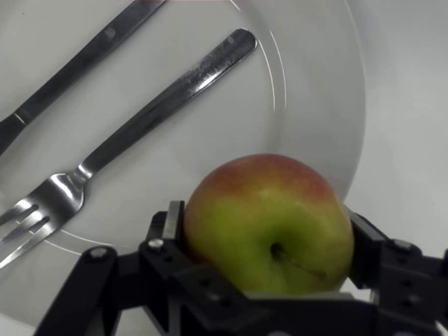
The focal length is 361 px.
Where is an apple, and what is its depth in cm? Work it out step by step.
Location: (266, 221)
Opposite edges: (184, 224), (351, 224)
Apparent size = 351 - 184 = 167 px
Physical size ≈ 6.1 cm
Distance = focal length × physical size / apparent size = 361 × 6.1 / 167 = 13.2 cm
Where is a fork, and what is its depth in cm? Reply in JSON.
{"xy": [153, 115], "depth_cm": 21.0}
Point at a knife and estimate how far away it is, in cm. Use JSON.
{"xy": [44, 95], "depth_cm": 20.4}
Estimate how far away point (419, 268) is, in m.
0.113
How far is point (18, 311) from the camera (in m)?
0.206
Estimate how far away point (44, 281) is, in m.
0.207
